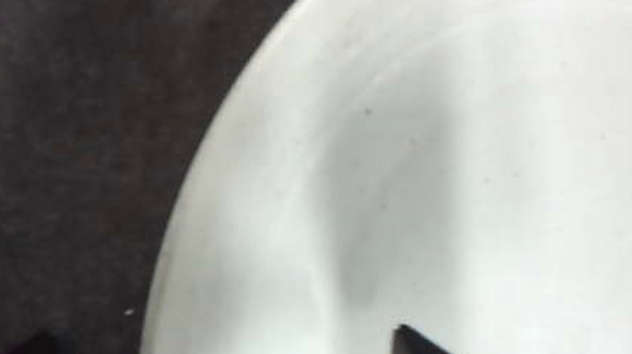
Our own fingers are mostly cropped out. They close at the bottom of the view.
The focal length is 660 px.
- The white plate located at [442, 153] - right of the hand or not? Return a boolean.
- True
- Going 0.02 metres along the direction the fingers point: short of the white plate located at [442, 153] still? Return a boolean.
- True
